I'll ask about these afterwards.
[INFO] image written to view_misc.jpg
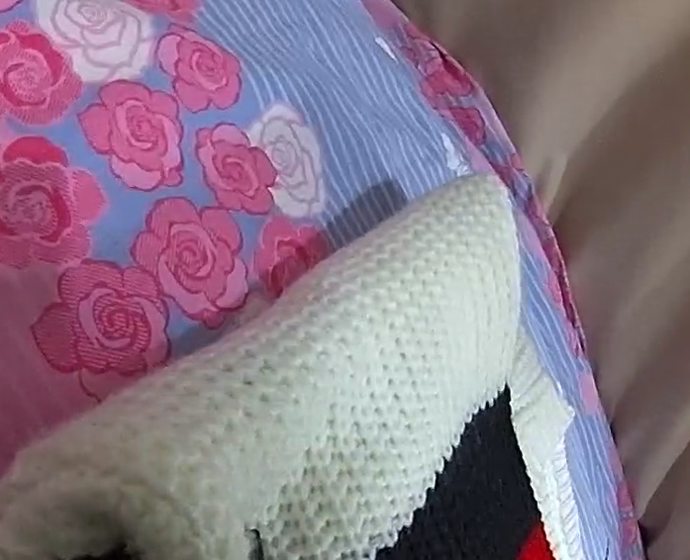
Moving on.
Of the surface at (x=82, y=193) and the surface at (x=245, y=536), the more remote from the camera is the surface at (x=82, y=193).
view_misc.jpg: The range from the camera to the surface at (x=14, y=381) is 9 cm.
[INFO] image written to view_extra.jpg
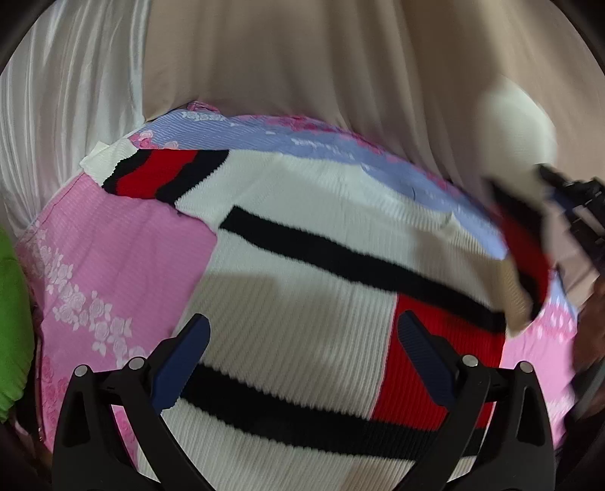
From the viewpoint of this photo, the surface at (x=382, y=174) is 43 cm away.
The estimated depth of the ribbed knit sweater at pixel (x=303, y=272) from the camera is 26 cm.
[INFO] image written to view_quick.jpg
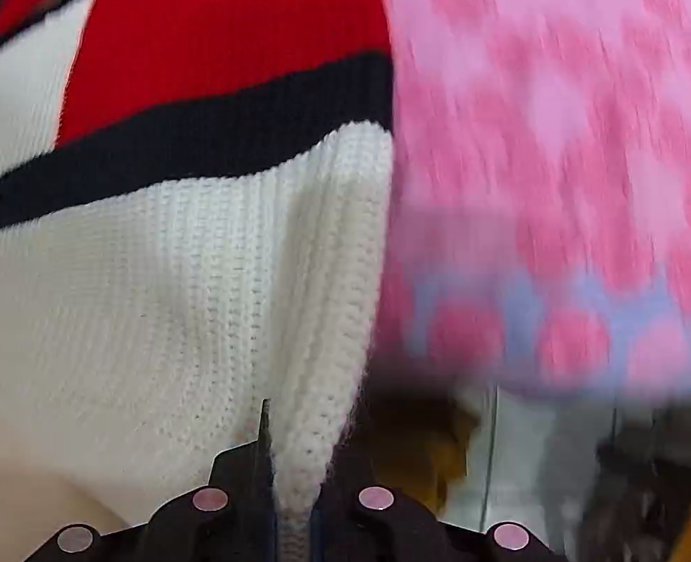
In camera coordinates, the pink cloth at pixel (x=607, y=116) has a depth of 18 cm.
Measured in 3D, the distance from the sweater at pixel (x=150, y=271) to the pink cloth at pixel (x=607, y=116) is 23 cm.
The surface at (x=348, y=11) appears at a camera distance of 19 cm.
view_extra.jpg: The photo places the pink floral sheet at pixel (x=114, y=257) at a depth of 22 cm.
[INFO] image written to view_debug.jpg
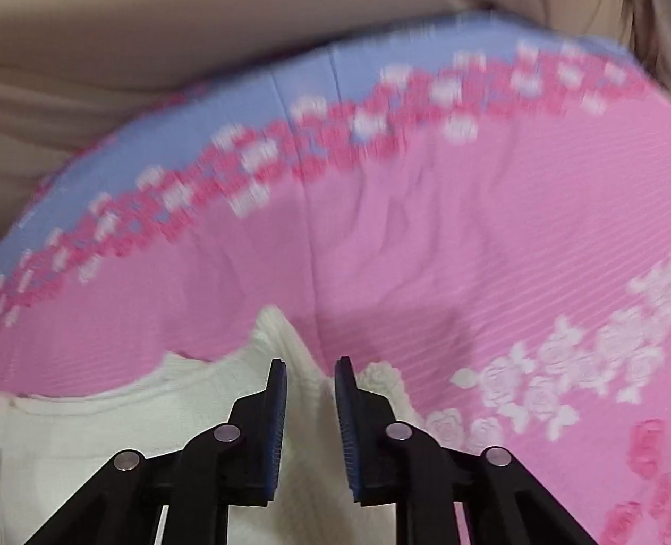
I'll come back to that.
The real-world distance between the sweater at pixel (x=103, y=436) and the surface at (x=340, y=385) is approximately 20 cm.
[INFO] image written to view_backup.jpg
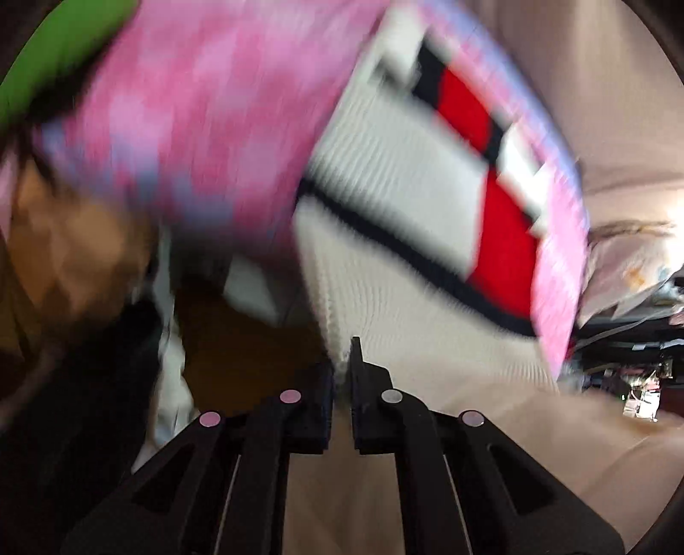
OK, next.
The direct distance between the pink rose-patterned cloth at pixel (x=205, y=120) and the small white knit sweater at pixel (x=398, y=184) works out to 17 cm.
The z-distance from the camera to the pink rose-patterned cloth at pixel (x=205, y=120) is 15 cm.
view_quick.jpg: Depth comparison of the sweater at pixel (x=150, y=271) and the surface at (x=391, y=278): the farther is the surface at (x=391, y=278).
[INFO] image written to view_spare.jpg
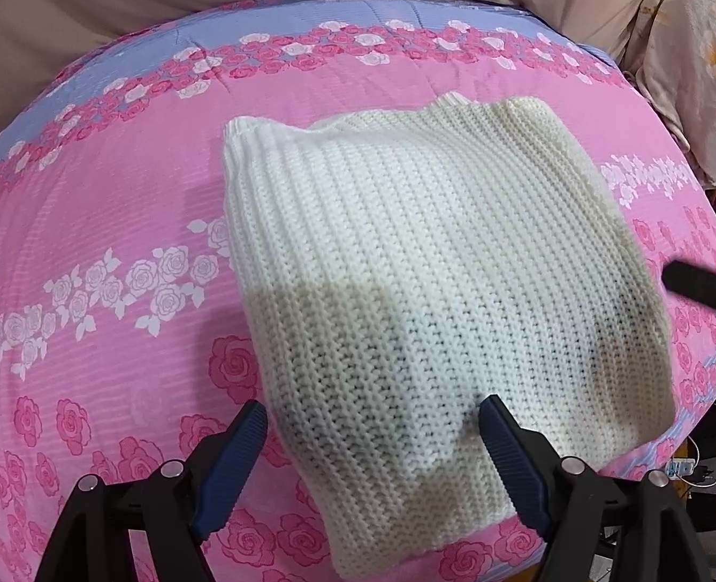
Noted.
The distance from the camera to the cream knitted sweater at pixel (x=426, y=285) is 13 cm.
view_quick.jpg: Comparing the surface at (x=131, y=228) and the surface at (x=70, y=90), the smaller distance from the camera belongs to the surface at (x=131, y=228).
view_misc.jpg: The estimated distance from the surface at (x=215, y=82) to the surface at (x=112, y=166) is 6 cm.
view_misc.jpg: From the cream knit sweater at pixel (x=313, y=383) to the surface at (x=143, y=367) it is 4 cm.
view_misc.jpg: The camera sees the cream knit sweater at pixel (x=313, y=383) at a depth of 13 cm.
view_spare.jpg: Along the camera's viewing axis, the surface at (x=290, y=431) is 11 cm out.
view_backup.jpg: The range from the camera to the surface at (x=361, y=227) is 19 cm.
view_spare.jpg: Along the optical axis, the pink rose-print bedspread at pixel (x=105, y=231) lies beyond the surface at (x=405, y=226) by 5 cm.
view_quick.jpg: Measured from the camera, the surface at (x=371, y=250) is 12 cm away.
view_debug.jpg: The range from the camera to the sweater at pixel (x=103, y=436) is 17 cm.
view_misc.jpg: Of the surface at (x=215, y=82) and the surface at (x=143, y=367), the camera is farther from the surface at (x=215, y=82).
